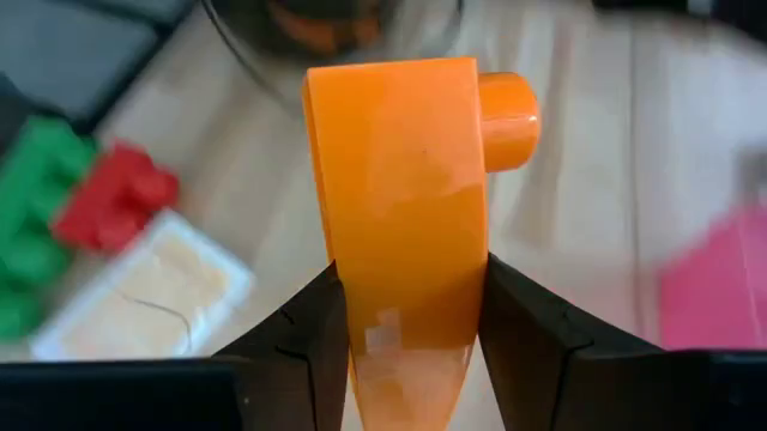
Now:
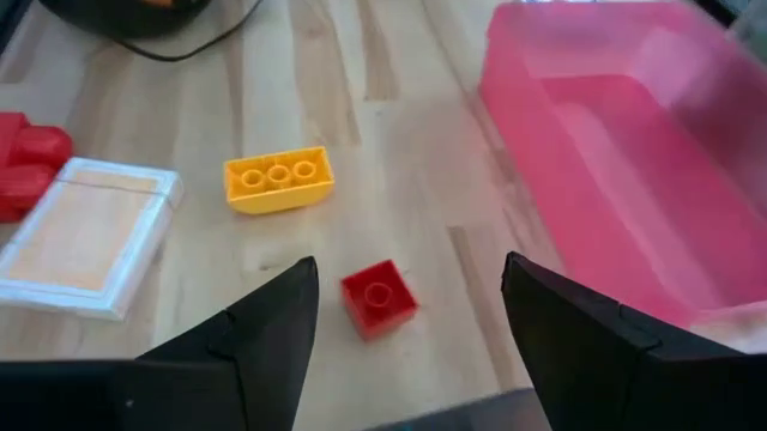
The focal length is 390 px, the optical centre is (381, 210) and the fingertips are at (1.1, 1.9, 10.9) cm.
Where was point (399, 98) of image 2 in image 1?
[550, 248]
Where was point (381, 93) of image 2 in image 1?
[530, 233]
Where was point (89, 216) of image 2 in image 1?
[155, 302]
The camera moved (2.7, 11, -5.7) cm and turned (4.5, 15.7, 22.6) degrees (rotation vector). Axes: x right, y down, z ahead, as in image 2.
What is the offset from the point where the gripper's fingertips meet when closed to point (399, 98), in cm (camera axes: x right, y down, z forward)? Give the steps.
Same point in image 1: (550, 248)
Lens distortion: small
With the camera's turn undone = (550, 248) rotated by (-4.5, -15.7, -22.6) degrees = (444, 231)
Disparity in y = 231 − 98 = 133 px
Pixels from centre = 231 − 210 = 21 px
Depth = (focal length × move down − pixels from centre × move ahead) / disparity = (390 × 11 − 21 × (-5.7)) / 133 = (4290 − (-119.7)) / 133 = 4409.7 / 133 = 33.2 cm
Right of the camera = (x − centre x) × depth / focal length = (399 − 381) × 33.2 / 390 = 1.5 cm
Down from the camera = (y − centre y) × depth / focal length = (98 − 210) × 33.2 / 390 = -9.5 cm
Offset = (right, down, depth) − fingertips = (1.5, -9.5, 33.2) − (1.1, 1.9, 10.9) = (0.4, -11.4, 22.3) cm
Between the fingers? no
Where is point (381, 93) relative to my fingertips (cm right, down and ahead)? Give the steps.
Same point in image 1: (530, 233)
Lens distortion: small
With the camera's turn undone = (530, 233) rotated by (-4.5, -15.7, -22.6) degrees = (423, 225)
Disparity in y = 225 − 93 = 132 px
Pixels from centre = 225 − 210 = 15 px
Depth = (focal length × move down − pixels from centre × move ahead) / disparity = (390 × 11 − 15 × (-5.7)) / 132 = (4290 − (-85.5)) / 132 = 4375.5 / 132 = 33.1 cm
Right of the camera = (x − centre x) × depth / focal length = (381 − 381) × 33.1 / 390 = 0.0 cm
Down from the camera = (y − centre y) × depth / focal length = (93 − 210) × 33.1 / 390 = -9.9 cm
Offset = (right, down, depth) − fingertips = (0.0, -9.9, 33.1) − (1.1, 1.9, 10.9) = (-1.1, -11.8, 22.2) cm
Between the fingers? no
